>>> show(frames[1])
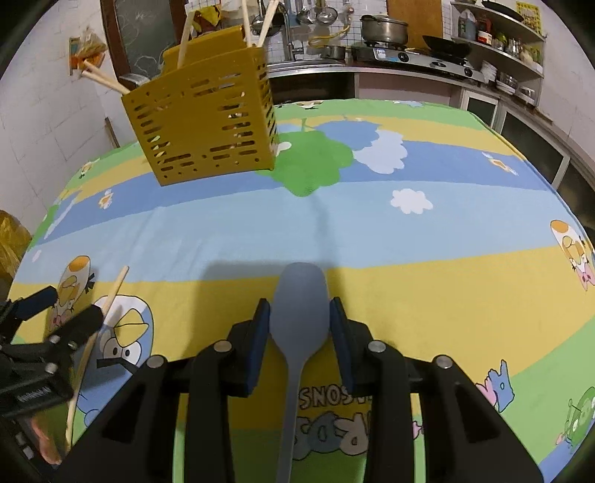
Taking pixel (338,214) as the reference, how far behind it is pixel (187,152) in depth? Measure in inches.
Roughly 1.4 inches.
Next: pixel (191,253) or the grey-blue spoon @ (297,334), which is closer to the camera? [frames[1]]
The grey-blue spoon @ (297,334) sits closer.
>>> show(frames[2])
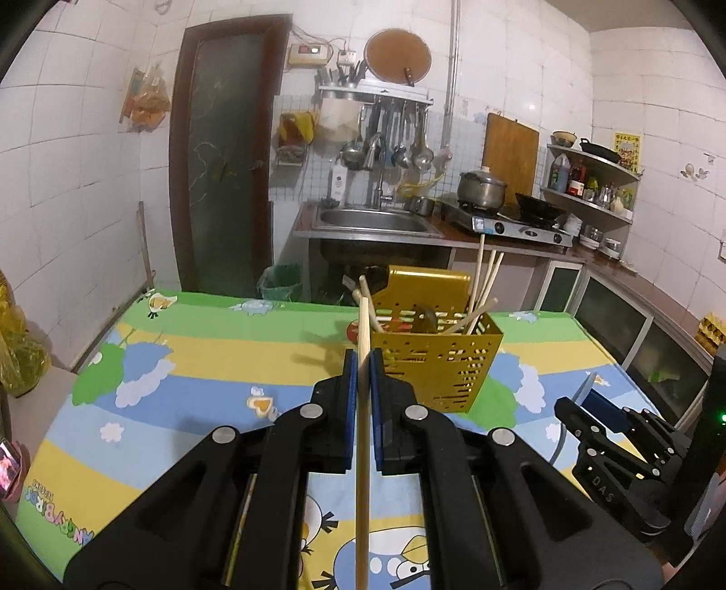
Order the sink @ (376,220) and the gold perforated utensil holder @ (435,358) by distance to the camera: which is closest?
That would be the gold perforated utensil holder.
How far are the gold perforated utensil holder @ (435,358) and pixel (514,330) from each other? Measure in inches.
About 13.4 inches, straight-line.
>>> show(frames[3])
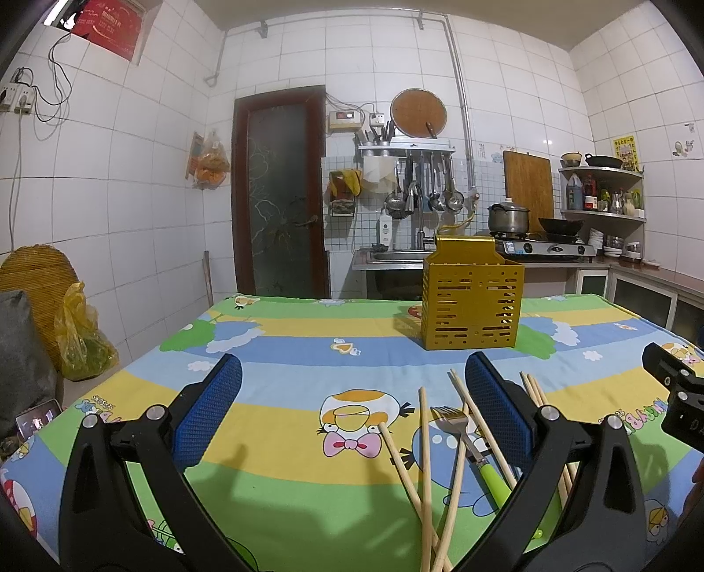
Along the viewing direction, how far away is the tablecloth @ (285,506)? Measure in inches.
The camera is 5.6 inches from the tablecloth @ (285,506).
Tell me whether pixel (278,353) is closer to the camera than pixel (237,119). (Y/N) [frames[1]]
Y
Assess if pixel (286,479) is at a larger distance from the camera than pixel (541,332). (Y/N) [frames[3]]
N
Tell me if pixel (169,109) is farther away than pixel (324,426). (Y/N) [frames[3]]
Y
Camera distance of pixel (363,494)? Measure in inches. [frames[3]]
It's about 6.1 inches away.
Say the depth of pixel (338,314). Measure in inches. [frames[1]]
Pixel (338,314) sits about 4.0 inches away.
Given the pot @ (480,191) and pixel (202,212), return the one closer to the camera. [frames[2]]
It looks like the pot @ (480,191) is nearer.
